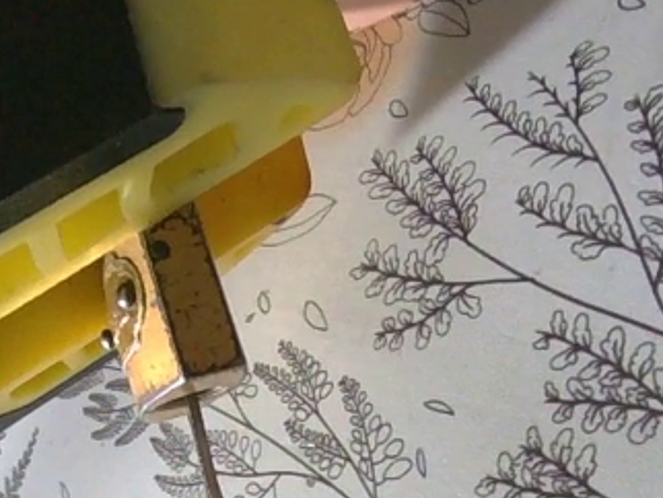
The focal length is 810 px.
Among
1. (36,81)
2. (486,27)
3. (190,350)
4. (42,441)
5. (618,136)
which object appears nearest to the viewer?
(36,81)

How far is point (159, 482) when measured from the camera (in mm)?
148

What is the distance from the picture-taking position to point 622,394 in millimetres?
99

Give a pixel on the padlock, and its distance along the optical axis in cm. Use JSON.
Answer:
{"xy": [163, 317], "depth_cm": 8.8}

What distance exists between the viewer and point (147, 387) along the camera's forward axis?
3.60 inches

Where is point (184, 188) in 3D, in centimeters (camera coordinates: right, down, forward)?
(-1.6, -0.7, 8.6)

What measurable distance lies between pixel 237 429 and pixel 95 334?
1.72 inches

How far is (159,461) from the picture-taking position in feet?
0.49

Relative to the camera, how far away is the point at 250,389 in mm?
140

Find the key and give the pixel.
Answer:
[208,472]

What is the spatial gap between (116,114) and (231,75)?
0.48 inches

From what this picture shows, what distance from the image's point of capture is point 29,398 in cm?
11.0

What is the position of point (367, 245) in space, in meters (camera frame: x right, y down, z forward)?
(0.006, 0.000, 0.133)

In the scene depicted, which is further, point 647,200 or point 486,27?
point 486,27

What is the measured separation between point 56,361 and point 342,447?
4.6cm

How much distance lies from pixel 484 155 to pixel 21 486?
131 millimetres

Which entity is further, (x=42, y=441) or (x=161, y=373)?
(x=42, y=441)

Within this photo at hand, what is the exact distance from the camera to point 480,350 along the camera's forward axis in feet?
0.37

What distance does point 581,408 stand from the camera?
0.10 metres
